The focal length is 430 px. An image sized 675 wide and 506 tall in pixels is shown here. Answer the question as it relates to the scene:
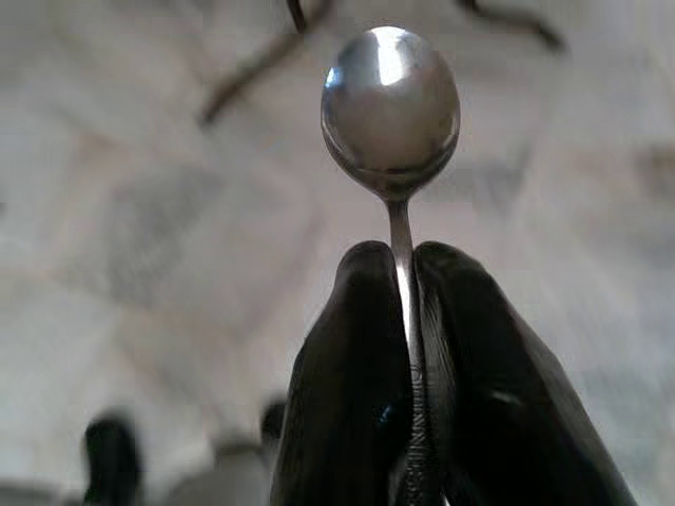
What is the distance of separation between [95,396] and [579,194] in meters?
0.868

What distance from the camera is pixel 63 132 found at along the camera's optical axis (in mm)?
818

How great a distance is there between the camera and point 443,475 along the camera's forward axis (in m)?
0.064

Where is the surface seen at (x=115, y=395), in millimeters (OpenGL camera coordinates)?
(-335, -222, -647)

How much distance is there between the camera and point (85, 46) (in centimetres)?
84.5

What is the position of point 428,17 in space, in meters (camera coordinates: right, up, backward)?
(0.177, 0.451, -0.836)

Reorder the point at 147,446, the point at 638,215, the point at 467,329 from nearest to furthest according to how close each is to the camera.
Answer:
the point at 467,329 < the point at 147,446 < the point at 638,215

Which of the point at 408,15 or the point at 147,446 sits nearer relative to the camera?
the point at 147,446

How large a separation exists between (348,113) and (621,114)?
0.908 metres

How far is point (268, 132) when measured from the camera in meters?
0.784

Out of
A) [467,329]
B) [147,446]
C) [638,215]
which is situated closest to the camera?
[467,329]

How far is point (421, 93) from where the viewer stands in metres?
0.113

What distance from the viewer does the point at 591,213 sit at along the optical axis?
0.756 meters

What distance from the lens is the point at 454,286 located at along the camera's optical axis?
0.073 meters

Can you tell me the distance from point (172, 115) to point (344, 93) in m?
0.791

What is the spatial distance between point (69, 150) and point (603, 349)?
3.242 feet

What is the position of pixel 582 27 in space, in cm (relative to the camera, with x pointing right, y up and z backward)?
(47.9, 43.2, -84.0)

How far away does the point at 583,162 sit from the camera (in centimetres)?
78.7

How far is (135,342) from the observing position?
25.90 inches

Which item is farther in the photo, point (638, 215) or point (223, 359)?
point (638, 215)

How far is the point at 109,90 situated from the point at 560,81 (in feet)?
2.853

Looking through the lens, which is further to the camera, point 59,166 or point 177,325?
point 59,166

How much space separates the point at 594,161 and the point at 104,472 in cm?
94.7
